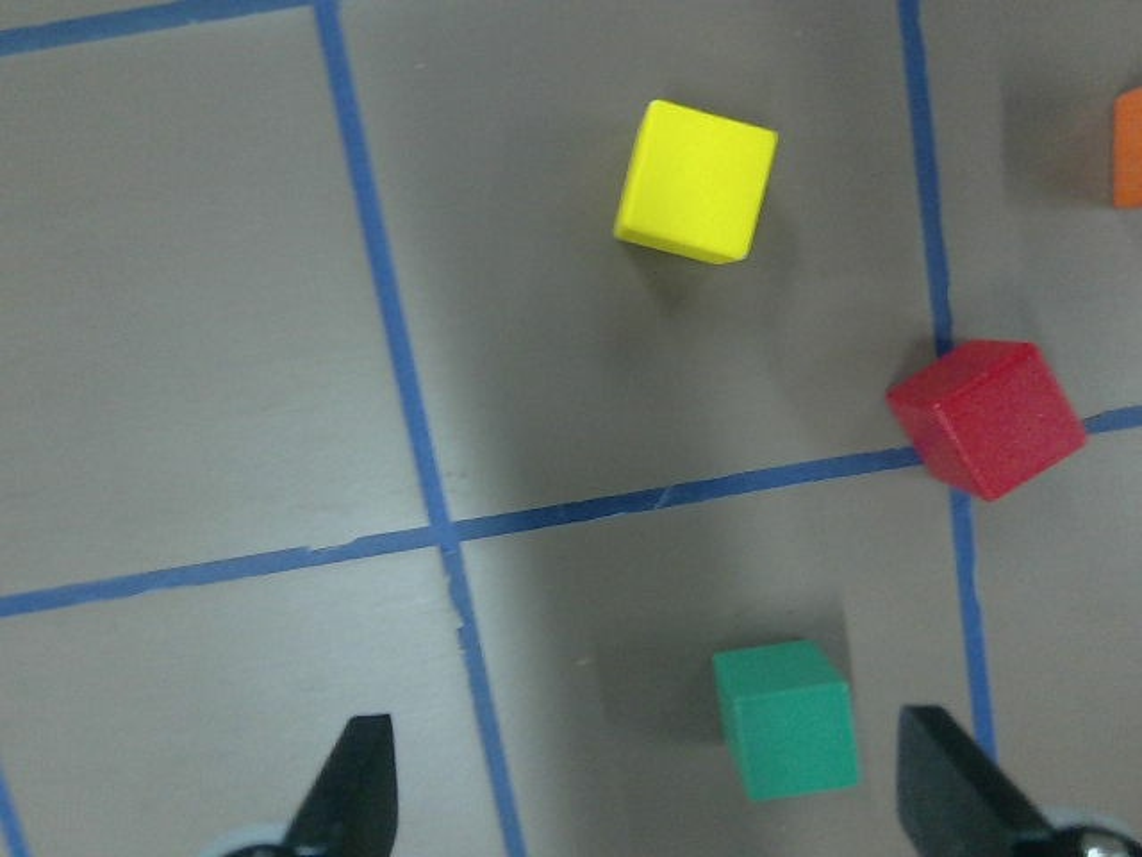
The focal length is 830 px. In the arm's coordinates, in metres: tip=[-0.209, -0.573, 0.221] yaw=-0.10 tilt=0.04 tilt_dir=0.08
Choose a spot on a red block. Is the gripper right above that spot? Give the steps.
Red block: at (989, 418)
Spot straight below the gripper: (588, 505)
Gap right in the picture ~ 0.160 m
Gap up in the picture ~ 0.040 m
Picture right, in the arm's axes = (cos(yaw), sin(yaw)) = (cos(-0.10), sin(-0.10)) = (0.995, -0.100)
Picture up, in the arm's axes = (-sin(yaw), cos(yaw)) = (0.100, 0.995)
Move = gap right * picture right + gap up * picture up = 0.160 * (0.995, -0.100) + 0.040 * (0.100, 0.995) = (0.163, 0.024) m
Goal = tip + move = (-0.209, -0.573) + (0.163, 0.024) = (-0.046, -0.549) m
Distance to move = sqrt(0.163**2 + 0.024**2) = 0.165 m
Lined up (within 0.02 m)? 0.165 >= 0.02, so no
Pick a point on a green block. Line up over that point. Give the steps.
Green block: at (782, 697)
Spot straight below the gripper: (588, 505)
Gap right in the picture ~ 0.078 m
Gap up in the picture ~ -0.076 m
Picture right, in the arm's axes = (cos(yaw), sin(yaw)) = (cos(-0.10), sin(-0.10)) = (0.995, -0.100)
Picture up, in the arm's axes = (-sin(yaw), cos(yaw)) = (0.100, 0.995)
Move = gap right * picture right + gap up * picture up = 0.078 * (0.995, -0.100) + (-0.076) * (0.100, 0.995) = (0.070, -0.083) m
Goal = tip + move = (-0.209, -0.573) + (0.070, -0.083) = (-0.139, -0.656) m
Distance to move = sqrt(0.070**2 + (-0.083)**2) = 0.109 m
Lined up to begin with (within 0.02 m)? 0.109 >= 0.02, so no
